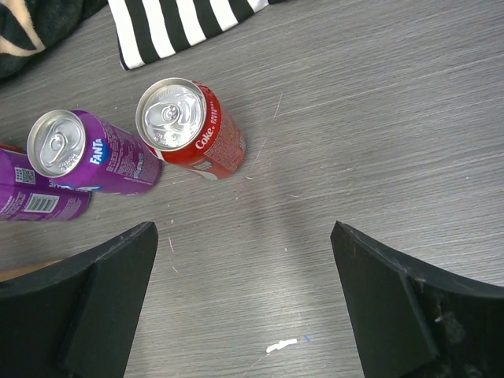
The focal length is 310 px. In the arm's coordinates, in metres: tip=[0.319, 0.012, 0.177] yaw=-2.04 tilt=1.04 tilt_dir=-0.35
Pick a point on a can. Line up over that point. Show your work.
Can: pixel (186, 127)
Going straight down, the gripper lands at: (280, 234)
Error right in the picture ≈ -0.051 m
Error up in the picture ≈ 0.073 m
Picture right, in the arm's axes = (cos(yaw), sin(yaw)) = (cos(-2.04), sin(-2.04)) = (-0.452, -0.892)
Picture up, in the arm's axes = (-sin(yaw), cos(yaw)) = (0.892, -0.452)
Move = error right × picture right + error up × picture up = -0.051 × (-0.452, -0.892) + 0.073 × (0.892, -0.452) = (0.088, 0.012) m
Goal = tip + move = (0.319, 0.012) + (0.088, 0.012) = (0.407, 0.024) m
Length of the move = √(0.088² + 0.012²) = 0.089 m
Lined up before the move (within 0.02 m)? 0.089 ≥ 0.02, so no
